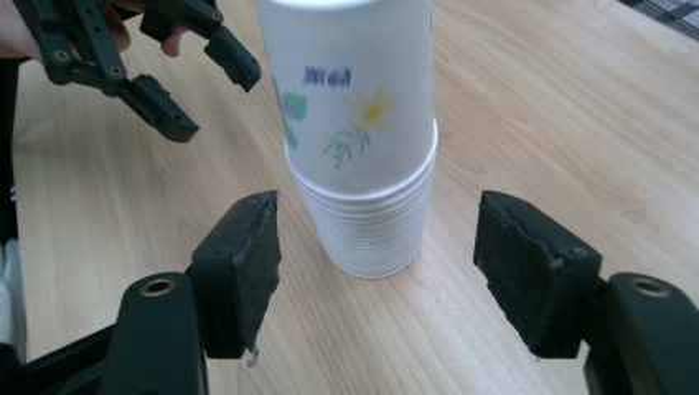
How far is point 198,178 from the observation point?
0.306 meters

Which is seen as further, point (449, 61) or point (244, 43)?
point (244, 43)

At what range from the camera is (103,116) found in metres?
0.358

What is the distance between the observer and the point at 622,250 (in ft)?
0.781

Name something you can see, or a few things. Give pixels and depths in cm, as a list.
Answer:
- top cup (350, 91): 11.5 cm

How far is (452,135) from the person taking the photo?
301mm

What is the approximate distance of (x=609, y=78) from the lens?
31.5cm

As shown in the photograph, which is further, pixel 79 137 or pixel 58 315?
pixel 79 137

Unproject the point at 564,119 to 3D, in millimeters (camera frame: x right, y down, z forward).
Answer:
(180, -65, 297)

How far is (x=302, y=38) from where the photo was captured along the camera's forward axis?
0.102 metres

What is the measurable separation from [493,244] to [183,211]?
264mm

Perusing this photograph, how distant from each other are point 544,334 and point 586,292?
0.039 ft

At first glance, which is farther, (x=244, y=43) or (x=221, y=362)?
(x=244, y=43)

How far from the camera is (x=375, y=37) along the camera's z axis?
0.101 meters

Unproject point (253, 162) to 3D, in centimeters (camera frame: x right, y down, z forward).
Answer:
(-8.2, -3.0, 30.9)

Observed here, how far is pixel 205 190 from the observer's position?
0.300 meters

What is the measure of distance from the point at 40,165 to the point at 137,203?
12.1 cm

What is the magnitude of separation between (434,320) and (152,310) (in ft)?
0.653
